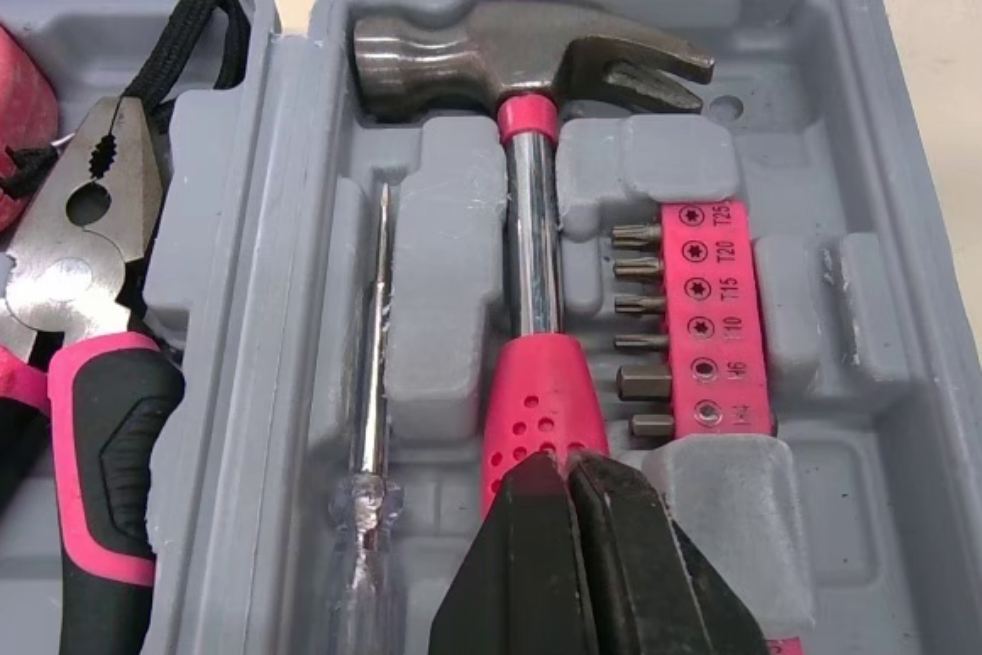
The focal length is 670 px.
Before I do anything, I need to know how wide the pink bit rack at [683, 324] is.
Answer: 1.6 cm
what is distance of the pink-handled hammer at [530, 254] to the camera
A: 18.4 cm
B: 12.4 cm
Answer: B
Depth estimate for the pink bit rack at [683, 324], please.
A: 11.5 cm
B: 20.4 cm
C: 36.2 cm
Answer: A
